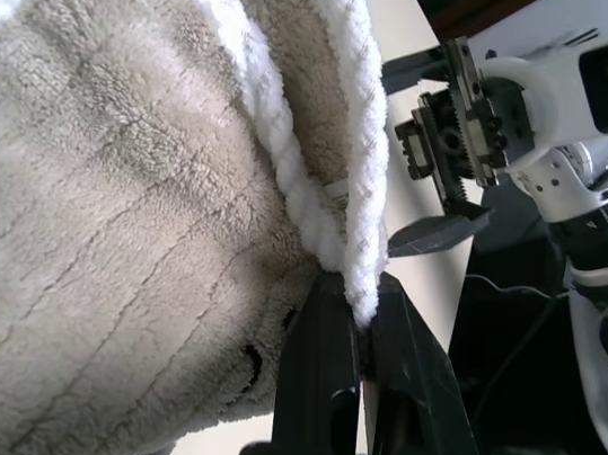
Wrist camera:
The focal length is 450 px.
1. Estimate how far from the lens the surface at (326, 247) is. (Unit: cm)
around 15.7 cm
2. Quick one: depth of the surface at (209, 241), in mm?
around 167 mm
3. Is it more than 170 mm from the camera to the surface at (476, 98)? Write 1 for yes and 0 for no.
1
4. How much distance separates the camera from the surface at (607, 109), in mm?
around 203 mm
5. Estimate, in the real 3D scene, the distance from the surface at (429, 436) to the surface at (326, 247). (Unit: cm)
around 7.6 cm
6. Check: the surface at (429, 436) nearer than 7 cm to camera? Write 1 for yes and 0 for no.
0
